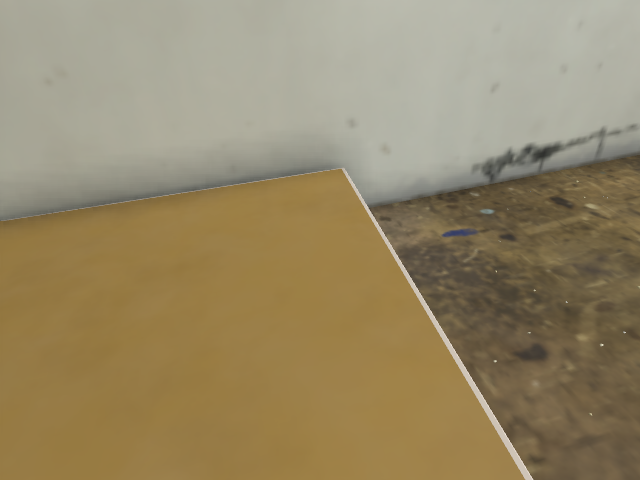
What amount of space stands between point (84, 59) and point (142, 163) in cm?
8.5

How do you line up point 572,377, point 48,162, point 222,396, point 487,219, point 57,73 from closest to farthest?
point 222,396 < point 572,377 < point 57,73 < point 48,162 < point 487,219

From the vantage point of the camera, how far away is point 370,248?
0.877 ft

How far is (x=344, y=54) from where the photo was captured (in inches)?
13.31

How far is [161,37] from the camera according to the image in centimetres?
30.0

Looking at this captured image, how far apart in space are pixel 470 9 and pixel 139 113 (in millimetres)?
287

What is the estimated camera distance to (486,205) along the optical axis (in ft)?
1.359

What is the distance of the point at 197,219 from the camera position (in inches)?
12.41

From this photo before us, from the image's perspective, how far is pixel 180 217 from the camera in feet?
1.049

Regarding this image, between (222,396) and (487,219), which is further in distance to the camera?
(487,219)

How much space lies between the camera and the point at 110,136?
0.328 metres

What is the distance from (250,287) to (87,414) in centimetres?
10.1

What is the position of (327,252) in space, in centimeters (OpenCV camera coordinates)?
(0.5, 0.8, 26.7)

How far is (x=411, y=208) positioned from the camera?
420 mm

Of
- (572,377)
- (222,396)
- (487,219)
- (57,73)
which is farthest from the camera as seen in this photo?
(487,219)

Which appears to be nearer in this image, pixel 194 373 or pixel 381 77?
pixel 194 373

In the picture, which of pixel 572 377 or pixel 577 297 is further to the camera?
pixel 577 297

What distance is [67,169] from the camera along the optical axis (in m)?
0.333

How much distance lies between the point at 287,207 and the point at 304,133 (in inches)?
3.35

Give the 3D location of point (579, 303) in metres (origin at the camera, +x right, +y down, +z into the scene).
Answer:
(0.188, 0.046, 0.295)

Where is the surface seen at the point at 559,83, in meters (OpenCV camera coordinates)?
(0.237, -0.155, 0.403)

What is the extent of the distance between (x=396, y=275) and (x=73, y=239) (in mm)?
239

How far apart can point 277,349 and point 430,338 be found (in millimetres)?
76
